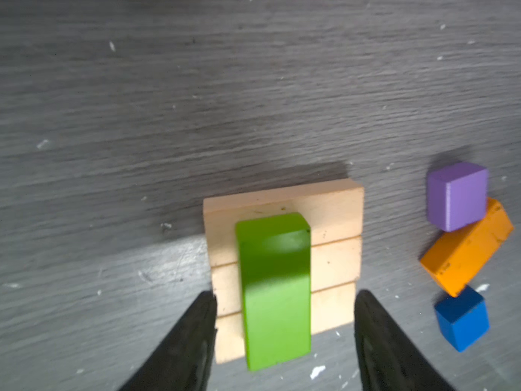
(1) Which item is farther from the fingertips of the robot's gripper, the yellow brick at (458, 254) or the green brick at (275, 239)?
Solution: yellow brick
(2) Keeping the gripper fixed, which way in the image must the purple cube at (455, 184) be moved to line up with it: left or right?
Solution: left
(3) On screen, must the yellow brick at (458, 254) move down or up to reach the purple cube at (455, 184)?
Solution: up
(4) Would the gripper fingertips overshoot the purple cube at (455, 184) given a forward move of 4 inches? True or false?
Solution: true
